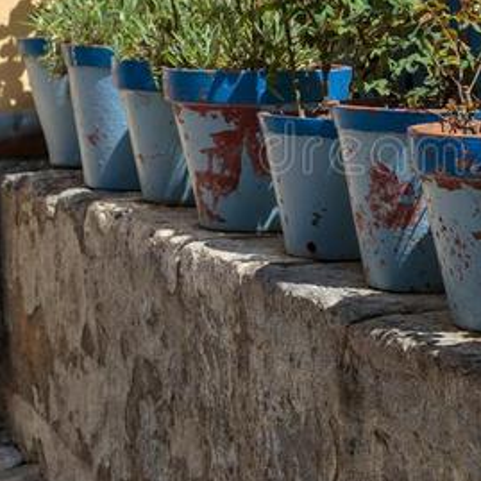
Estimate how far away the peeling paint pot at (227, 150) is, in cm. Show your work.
Opposite edges: (214, 69), (229, 232)
Actual size ~ 32.4 cm
Size in the image = sqrt((229 - 214)**2 + (232 - 69)**2) = 164 px
Focal length ~ 1670 px
Depth = focal length * actual size / size in the image = 1670 * 32.4 / 164 = 329.9 cm
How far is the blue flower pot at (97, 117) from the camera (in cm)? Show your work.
Opposite edges: (87, 45), (112, 191)
Actual size ~ 35.8 cm
Size in the image = sqrt((112 - 87)**2 + (191 - 45)**2) = 148 px
Depth = focal length * actual size / size in the image = 1670 * 35.8 / 148 = 404.0 cm
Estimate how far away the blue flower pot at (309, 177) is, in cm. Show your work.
Opposite edges: (295, 115), (323, 260)
Actual size ~ 26.1 cm
Size in the image = sqrt((323 - 295)**2 + (260 - 115)**2) = 148 px
Depth = focal length * actual size / size in the image = 1670 * 26.1 / 148 = 294.5 cm
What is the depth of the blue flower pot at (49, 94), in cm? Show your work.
Opposite edges: (36, 37), (70, 167)
Actual size ~ 35.1 cm
Size in the image = sqrt((70 - 36)**2 + (167 - 37)**2) = 134 px
Depth = focal length * actual size / size in the image = 1670 * 35.1 / 134 = 437.4 cm
